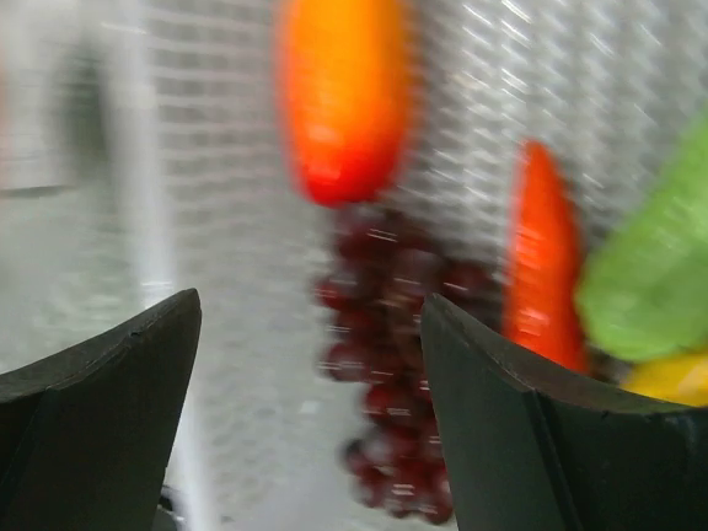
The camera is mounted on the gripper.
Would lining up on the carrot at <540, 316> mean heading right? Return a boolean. True
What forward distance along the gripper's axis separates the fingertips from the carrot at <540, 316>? The gripper's remaining advance to be level with the carrot at <540, 316> is 2.2 cm.
